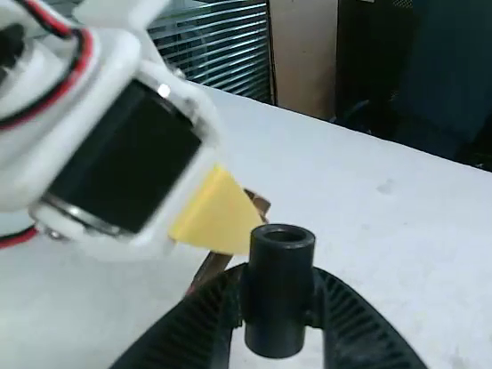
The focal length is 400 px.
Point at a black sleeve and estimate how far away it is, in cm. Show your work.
Location: (282, 258)
Edges: (276, 358), (278, 224)
Size in the image = sqrt((278 - 276)^2 + (358 - 224)^2) = 134 px
True size ≈ 4.1 cm
Distance = focal length * true size / size in the image = 400 * 4.1 / 134 = 12.2 cm
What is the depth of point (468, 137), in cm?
36.3
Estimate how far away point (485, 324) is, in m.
0.26
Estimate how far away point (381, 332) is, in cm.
9.9
